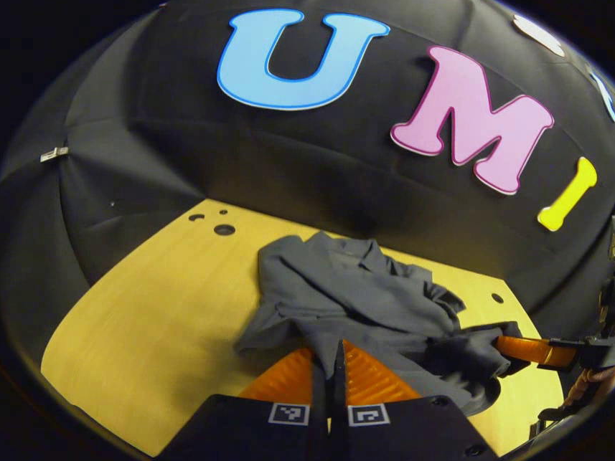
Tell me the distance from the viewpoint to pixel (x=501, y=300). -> about 49.7 centimeters
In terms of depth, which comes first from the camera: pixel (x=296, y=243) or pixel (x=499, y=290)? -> pixel (x=296, y=243)
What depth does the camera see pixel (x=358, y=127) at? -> about 41.4 centimeters
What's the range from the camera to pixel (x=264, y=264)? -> about 40.3 centimeters
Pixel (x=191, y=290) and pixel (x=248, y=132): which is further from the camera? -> pixel (x=248, y=132)
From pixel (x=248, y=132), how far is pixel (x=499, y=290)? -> about 90.2 centimeters
